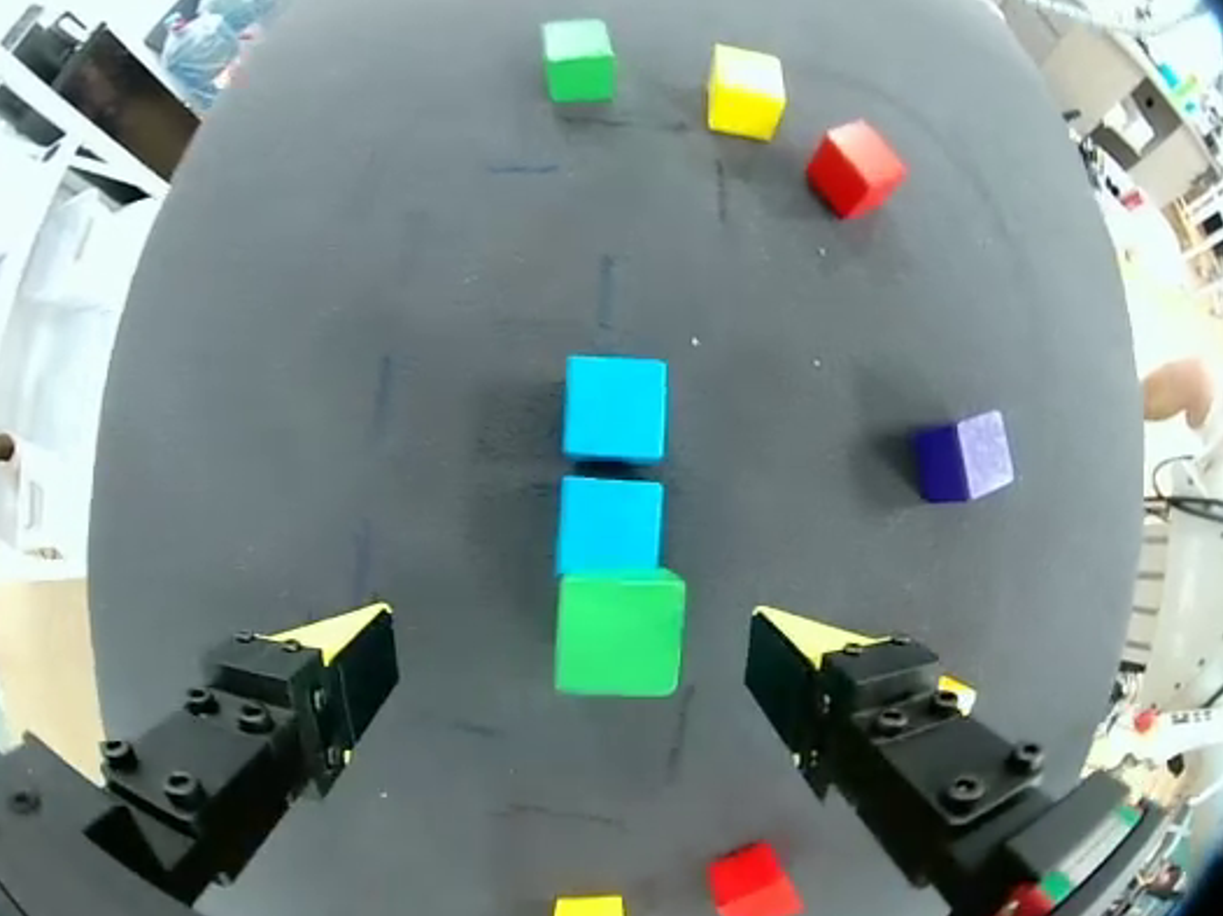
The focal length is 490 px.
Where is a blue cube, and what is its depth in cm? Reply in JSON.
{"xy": [618, 395], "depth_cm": 14.9}
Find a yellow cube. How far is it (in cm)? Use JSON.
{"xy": [746, 85], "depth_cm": 16.1}
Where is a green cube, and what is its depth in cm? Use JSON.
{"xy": [623, 621], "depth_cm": 11.2}
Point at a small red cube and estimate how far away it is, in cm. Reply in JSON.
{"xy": [856, 168], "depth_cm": 15.4}
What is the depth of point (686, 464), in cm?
17.4
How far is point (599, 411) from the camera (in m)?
0.149
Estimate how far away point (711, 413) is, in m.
0.175
